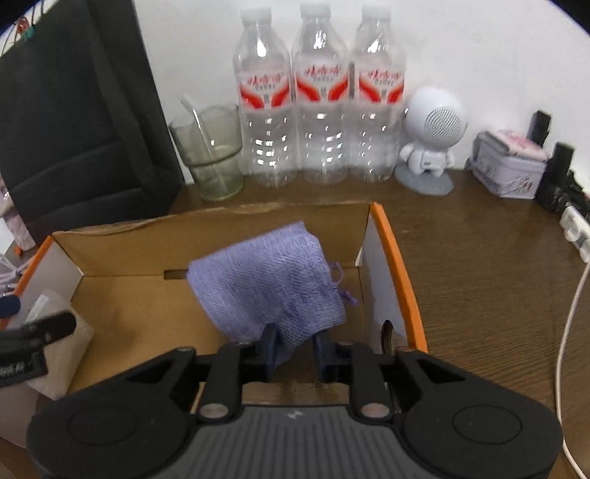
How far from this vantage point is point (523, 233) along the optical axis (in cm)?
26.0

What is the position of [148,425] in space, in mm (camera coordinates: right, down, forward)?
(-32, 35, 46)

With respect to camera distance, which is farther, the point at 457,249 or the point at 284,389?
the point at 457,249

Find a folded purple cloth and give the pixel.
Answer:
(266, 280)

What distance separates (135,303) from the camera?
0.743 feet

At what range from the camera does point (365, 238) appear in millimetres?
210

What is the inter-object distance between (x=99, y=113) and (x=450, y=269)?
1.251 ft

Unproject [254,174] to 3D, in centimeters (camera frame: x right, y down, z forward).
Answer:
(-5.7, -12.2, 35.0)

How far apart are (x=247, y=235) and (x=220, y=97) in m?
0.223

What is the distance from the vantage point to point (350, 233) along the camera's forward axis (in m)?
0.209

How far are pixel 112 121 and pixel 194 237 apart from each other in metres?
0.158

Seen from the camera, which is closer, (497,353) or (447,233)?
(497,353)

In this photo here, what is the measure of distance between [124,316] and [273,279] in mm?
172

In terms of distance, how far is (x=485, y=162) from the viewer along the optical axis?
315 mm

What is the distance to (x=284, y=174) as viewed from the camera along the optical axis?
0.348 meters

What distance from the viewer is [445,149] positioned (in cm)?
28.6

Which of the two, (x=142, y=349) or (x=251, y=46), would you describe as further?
(x=251, y=46)

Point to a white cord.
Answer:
(565,331)

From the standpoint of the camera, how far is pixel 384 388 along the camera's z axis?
0.214 feet

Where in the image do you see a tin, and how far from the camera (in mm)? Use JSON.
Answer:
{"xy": [509, 166], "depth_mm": 272}
